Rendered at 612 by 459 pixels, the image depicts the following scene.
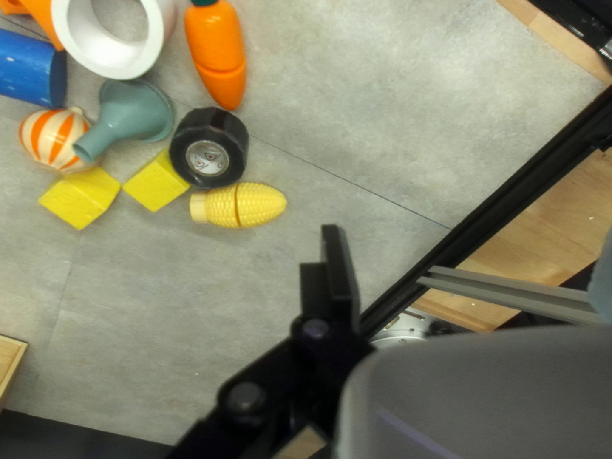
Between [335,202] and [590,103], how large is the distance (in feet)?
0.667

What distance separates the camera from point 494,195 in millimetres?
387

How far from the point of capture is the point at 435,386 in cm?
7.3

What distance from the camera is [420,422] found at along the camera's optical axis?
2.70 inches

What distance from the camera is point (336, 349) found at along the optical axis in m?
0.099

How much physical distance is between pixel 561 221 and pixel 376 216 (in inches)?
6.35

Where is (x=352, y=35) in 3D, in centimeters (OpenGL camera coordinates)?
(3.0, 12.7, -30.2)

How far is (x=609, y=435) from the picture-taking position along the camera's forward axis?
64 millimetres

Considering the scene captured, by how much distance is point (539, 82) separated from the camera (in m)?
0.320

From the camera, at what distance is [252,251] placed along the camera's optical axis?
0.444 metres

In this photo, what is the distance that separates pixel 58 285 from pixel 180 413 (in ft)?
0.995

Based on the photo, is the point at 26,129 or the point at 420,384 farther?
the point at 26,129

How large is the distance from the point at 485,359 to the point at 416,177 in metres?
0.315

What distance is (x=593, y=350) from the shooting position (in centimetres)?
7.8

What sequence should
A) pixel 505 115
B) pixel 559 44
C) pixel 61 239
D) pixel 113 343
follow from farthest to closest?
pixel 113 343 → pixel 61 239 → pixel 505 115 → pixel 559 44

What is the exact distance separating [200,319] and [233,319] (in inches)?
1.48

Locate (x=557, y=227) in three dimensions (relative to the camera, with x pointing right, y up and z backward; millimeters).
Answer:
(223, 2, -406)

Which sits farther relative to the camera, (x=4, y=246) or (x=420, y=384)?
(x=4, y=246)

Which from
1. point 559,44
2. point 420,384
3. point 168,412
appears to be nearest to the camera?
point 420,384

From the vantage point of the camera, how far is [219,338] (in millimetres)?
547

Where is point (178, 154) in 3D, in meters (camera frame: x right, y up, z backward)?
(-0.093, 0.055, -0.334)

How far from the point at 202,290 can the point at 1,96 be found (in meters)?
0.248

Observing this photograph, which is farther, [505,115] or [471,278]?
[471,278]
